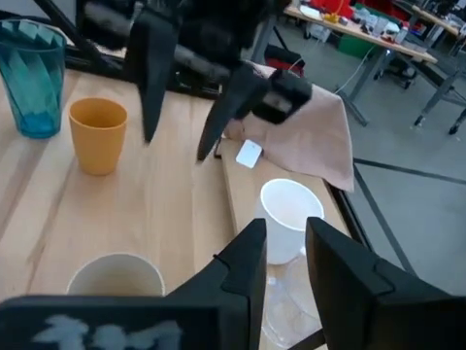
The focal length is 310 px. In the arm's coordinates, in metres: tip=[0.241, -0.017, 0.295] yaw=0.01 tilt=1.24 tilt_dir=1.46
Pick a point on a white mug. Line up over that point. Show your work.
White mug: pixel (288, 203)
Where the gripper would land: below the image
Offset right in the image ~ 0.093 m
Offset up in the image ~ 0.206 m
Image right, in the arm's axes = (cos(yaw), sin(yaw)) = (cos(0.01), sin(0.01)) = (1.000, 0.010)
Image up, in the arm's axes = (-sin(yaw), cos(yaw)) = (-0.010, 1.000)
Move = offset right * image right + offset up * image up = 0.093 * (1.000, 0.010) + 0.206 * (-0.010, 1.000) = (0.091, 0.207) m
New position = tip + move = (0.241, -0.017) + (0.091, 0.207) = (0.332, 0.190) m
Distance to move = sqrt(0.091**2 + 0.207**2) = 0.226 m
Lined up to begin with (within 0.02 m)? 0.226 >= 0.02, so no
